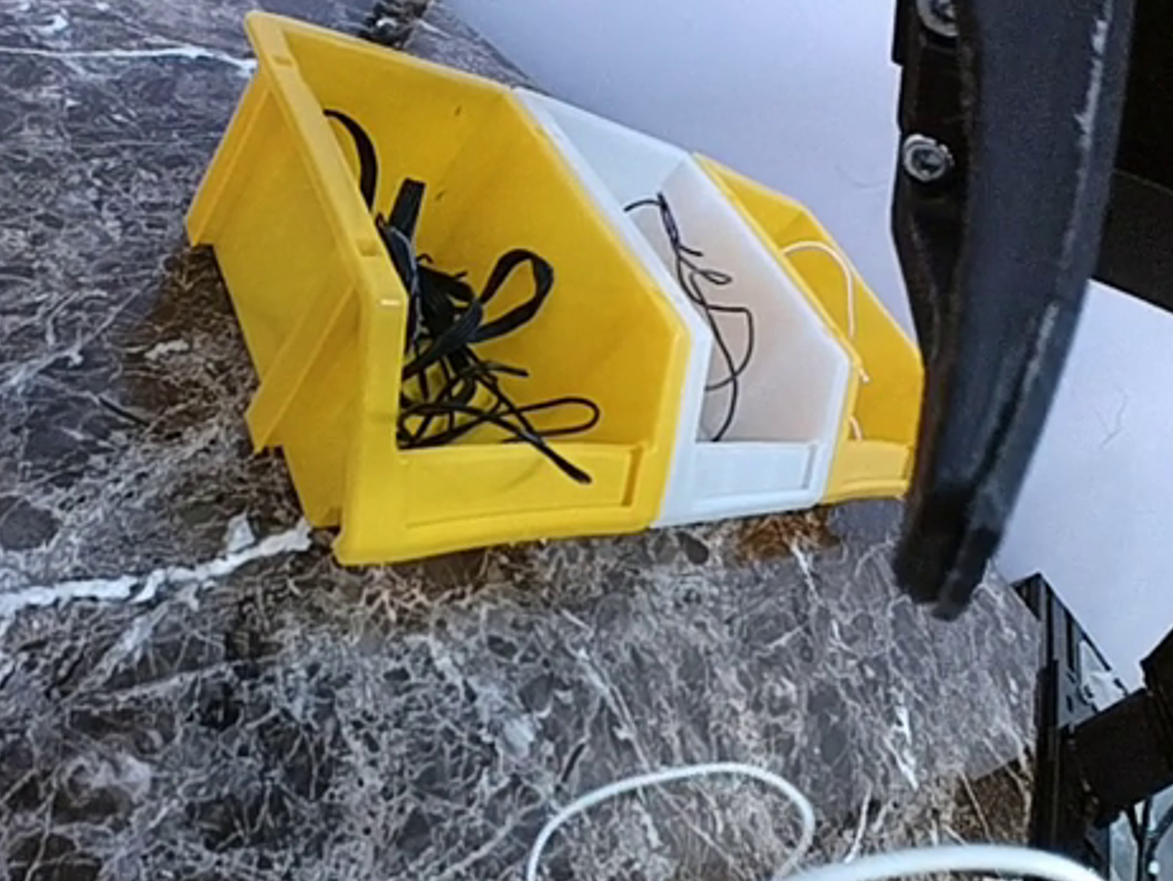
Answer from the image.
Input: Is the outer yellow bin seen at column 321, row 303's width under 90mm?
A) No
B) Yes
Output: A
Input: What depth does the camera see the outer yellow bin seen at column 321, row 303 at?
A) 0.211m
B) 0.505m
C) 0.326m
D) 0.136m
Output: A
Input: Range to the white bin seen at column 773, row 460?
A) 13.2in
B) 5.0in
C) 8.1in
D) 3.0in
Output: A
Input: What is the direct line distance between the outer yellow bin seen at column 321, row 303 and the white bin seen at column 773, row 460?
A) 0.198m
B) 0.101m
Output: A
